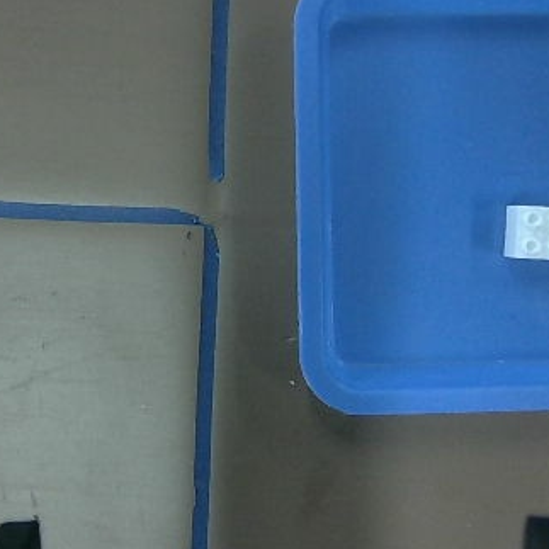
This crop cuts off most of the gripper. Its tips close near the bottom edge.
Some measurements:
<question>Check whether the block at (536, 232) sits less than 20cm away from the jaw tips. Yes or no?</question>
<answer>no</answer>
